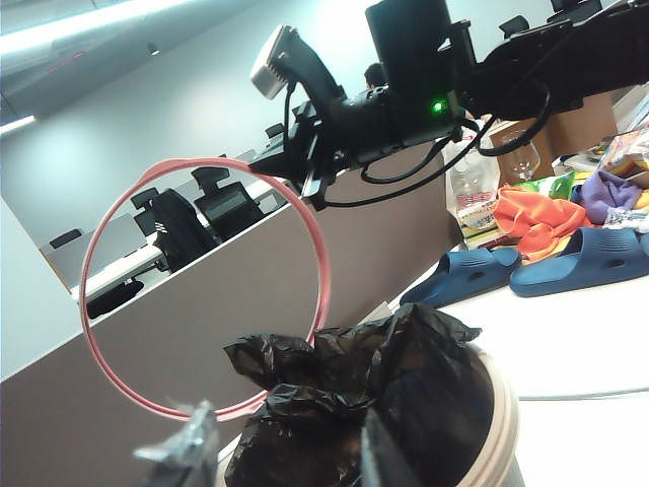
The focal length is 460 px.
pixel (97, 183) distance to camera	537 cm
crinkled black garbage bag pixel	(405, 386)
